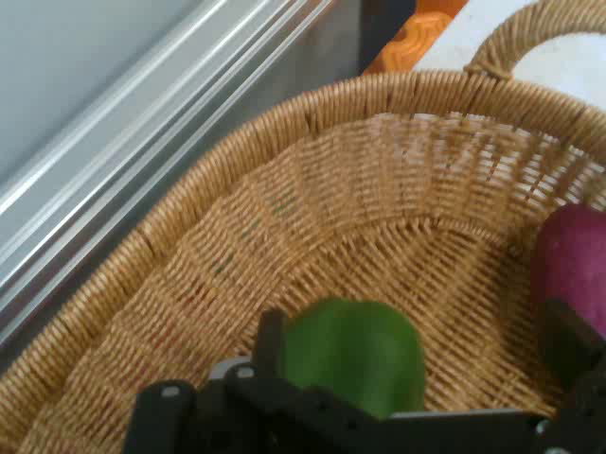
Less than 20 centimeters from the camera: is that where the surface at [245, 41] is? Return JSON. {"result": false}
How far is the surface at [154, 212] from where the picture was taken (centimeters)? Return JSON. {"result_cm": 24.6}
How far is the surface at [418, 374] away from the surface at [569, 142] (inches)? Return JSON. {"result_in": 5.2}
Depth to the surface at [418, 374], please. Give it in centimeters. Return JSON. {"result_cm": 22.8}
